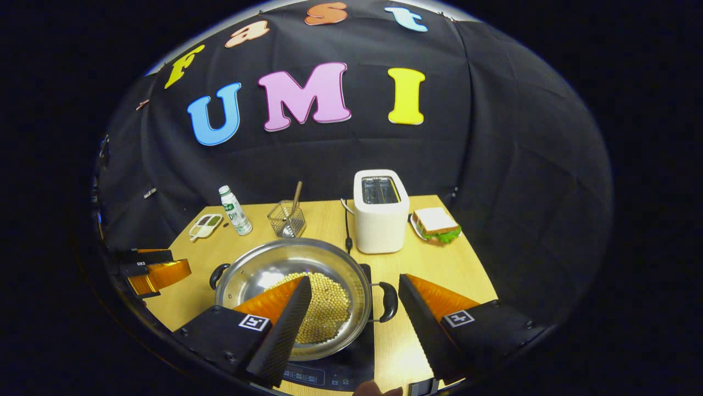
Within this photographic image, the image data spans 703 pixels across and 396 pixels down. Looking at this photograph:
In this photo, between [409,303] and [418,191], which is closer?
[409,303]

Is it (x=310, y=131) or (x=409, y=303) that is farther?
(x=310, y=131)

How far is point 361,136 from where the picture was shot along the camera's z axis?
70.8 centimetres

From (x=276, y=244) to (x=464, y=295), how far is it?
418 mm

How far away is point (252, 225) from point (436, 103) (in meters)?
0.986

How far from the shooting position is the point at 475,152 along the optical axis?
0.710 meters

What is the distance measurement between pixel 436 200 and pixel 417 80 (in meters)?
0.605

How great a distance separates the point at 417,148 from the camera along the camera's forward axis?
0.754 meters

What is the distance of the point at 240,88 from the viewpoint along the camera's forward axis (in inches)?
19.86

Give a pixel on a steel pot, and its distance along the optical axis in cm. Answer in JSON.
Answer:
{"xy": [263, 267], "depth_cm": 27.1}

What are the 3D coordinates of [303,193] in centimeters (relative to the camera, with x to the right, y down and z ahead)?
(-24.2, -4.4, 85.1)

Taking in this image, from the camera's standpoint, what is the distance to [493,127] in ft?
1.842

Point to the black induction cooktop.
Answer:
(351, 371)

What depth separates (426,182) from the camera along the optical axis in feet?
2.827

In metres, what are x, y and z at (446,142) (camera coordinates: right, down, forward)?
(0.461, -0.330, 0.739)

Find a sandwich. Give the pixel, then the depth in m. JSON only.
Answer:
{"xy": [437, 224], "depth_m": 0.451}

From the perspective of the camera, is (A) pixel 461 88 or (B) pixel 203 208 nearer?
(A) pixel 461 88

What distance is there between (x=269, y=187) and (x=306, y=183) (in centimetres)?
19.6

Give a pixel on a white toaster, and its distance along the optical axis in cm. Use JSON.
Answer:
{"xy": [380, 217], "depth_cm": 37.1}

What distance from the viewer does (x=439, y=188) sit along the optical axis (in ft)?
2.926

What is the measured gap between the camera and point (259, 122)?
621 mm
